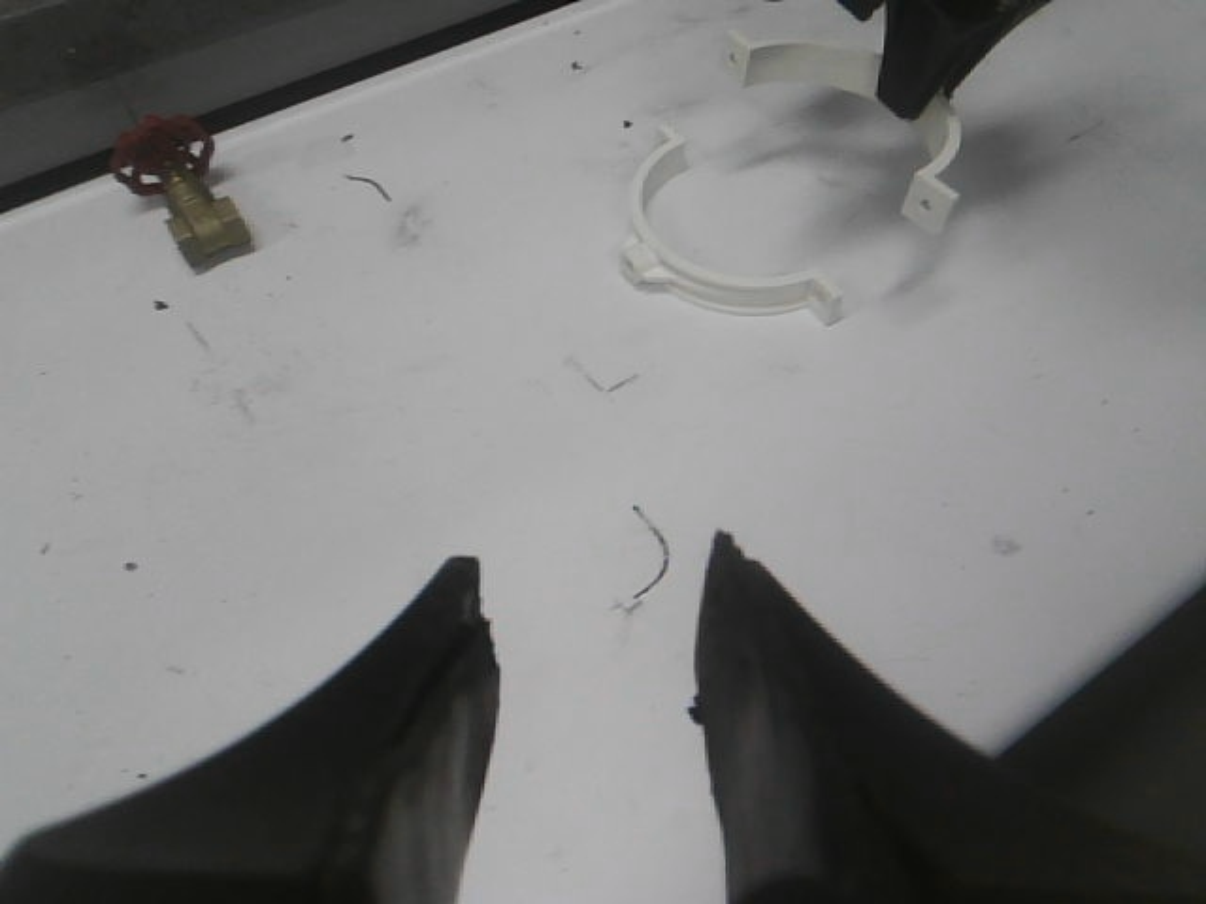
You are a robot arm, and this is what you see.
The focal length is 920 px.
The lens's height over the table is 329 mm.
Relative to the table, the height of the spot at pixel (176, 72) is 39 mm.
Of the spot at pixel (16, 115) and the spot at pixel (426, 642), the spot at pixel (16, 115) is lower.
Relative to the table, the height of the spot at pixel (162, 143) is 39 mm.
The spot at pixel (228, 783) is 258 mm above the table.
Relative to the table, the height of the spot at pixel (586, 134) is 0 mm.
